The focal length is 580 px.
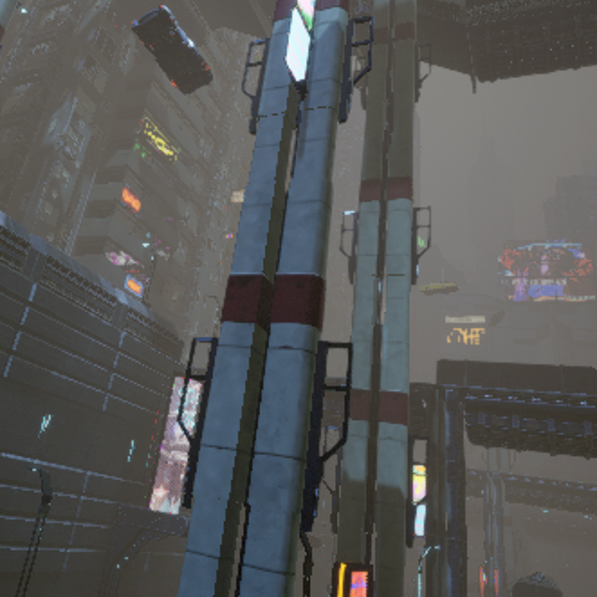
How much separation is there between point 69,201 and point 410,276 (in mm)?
25225

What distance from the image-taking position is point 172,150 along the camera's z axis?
4702cm

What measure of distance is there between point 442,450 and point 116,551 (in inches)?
621

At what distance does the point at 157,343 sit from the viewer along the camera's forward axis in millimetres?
30407

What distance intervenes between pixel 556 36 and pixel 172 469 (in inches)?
1135

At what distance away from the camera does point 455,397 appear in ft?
94.1

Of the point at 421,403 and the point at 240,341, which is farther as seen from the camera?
the point at 421,403

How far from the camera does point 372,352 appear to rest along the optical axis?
2296 cm

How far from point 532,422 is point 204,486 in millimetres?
19653

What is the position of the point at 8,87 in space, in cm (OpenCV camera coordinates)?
(-2187, -1581, 3912)

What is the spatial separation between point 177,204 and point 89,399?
2706 cm

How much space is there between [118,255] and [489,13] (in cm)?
2855

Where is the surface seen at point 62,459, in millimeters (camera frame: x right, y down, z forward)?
(-9541, 6299, 23312)

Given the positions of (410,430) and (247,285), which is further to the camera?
(410,430)

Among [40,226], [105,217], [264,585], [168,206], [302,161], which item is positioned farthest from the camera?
[168,206]

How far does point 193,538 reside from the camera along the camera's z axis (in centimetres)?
1141

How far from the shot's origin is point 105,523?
26.1 m

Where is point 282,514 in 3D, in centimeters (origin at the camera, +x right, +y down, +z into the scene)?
(-38, 373, 1106)

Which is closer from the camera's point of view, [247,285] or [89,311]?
[247,285]

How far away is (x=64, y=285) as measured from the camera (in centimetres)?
2323

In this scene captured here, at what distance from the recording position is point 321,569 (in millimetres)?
52129

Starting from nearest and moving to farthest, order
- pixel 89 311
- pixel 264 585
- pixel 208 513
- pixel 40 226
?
pixel 264 585, pixel 208 513, pixel 89 311, pixel 40 226

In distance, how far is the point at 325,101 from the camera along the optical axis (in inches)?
551
